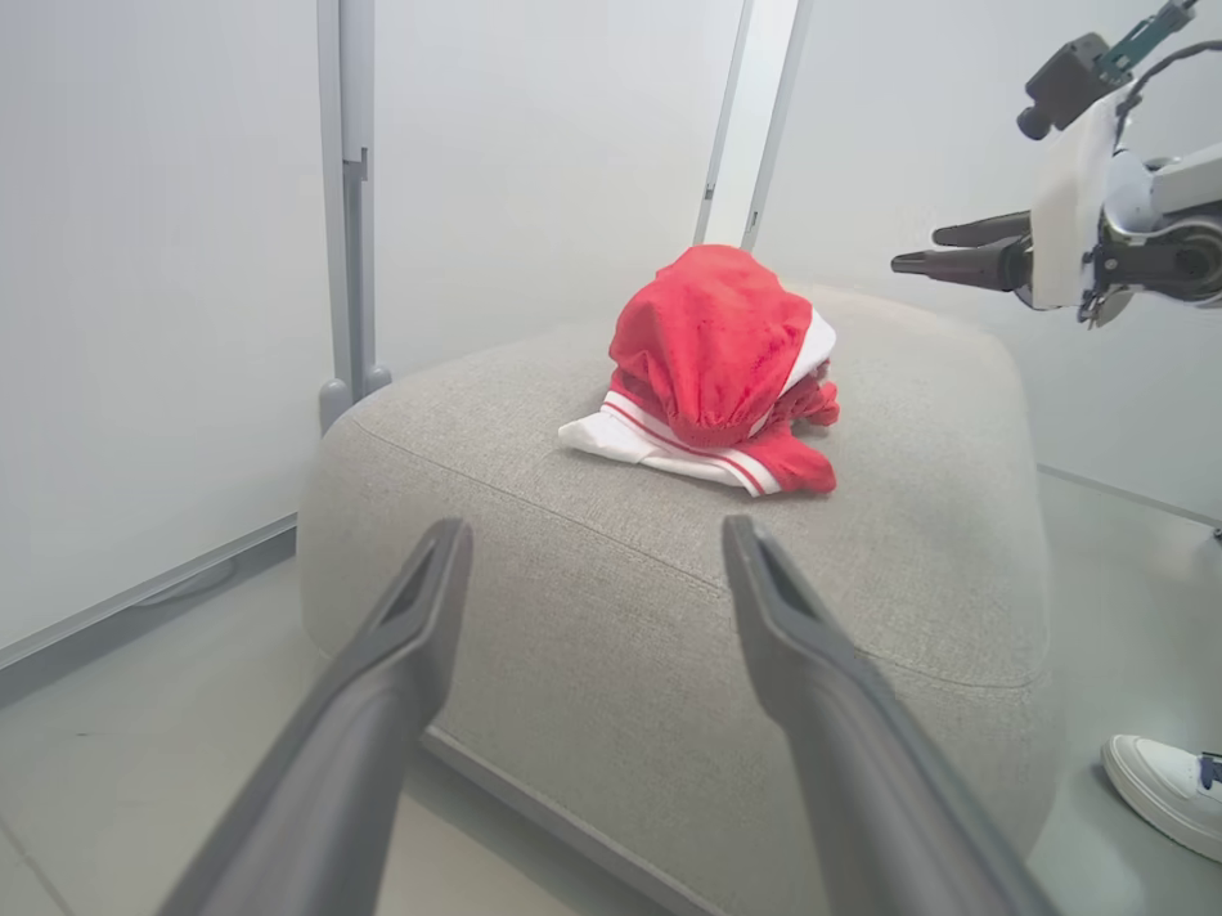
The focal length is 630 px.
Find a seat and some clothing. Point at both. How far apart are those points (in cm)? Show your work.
Seat: pixel (609, 645), depth ≈ 37.4 cm
Clothing: pixel (710, 349), depth ≈ 40.3 cm
Difference across the image ≈ 19.1 cm
Depth difference = 40.3 - 37.4 = 2.9 cm
Straight-line distance = √(difference across the image² + depth difference²) = √(19.1² + 2.9²) = 19.3 cm
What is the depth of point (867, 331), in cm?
81.7
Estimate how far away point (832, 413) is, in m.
0.489
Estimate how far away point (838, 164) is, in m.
1.255
